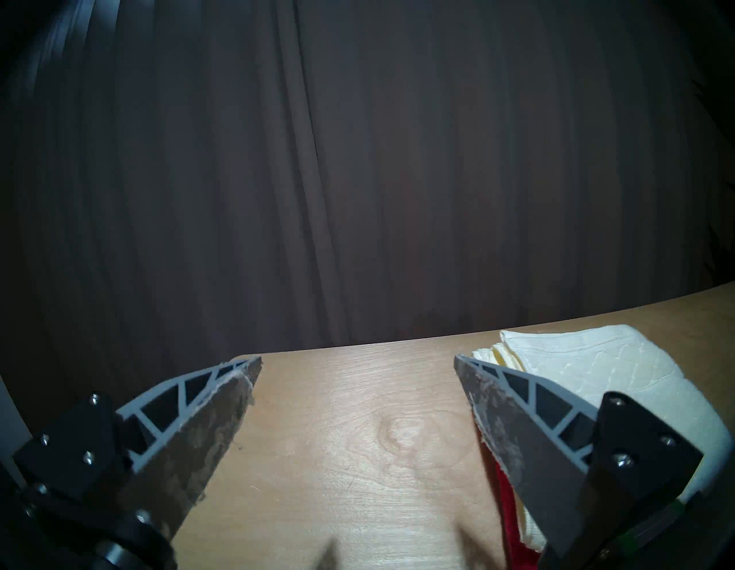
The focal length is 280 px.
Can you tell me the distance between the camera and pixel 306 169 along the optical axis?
2.869 ft

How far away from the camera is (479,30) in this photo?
2.373 feet

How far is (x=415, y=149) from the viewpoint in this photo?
2.792 feet

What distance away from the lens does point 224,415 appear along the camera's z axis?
8.0 centimetres

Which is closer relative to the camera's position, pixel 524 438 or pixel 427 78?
pixel 524 438

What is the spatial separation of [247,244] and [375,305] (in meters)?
0.500

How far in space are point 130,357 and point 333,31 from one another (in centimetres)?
155.0

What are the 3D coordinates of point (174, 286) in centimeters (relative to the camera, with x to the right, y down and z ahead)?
(-72.8, 1.1, 102.4)

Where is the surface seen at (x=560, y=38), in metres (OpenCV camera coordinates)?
(0.649, -0.802, 0.693)

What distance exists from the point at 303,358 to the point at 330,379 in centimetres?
8.0

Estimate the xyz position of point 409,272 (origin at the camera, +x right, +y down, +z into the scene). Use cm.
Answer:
(16.4, -3.7, 96.3)

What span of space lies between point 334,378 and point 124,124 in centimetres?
122.2

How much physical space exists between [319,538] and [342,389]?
0.600ft

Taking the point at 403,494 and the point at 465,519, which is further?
the point at 403,494

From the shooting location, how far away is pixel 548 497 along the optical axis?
55mm

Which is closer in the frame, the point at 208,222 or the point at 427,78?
the point at 427,78

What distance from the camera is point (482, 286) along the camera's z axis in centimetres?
96.0

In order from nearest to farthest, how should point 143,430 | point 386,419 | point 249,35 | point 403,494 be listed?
point 143,430
point 403,494
point 386,419
point 249,35

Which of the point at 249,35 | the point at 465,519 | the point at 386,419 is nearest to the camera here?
the point at 465,519

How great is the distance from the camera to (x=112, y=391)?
1230mm

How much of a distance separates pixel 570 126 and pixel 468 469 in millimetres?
1044

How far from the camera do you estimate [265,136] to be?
0.851m

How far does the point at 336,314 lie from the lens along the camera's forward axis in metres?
1.012
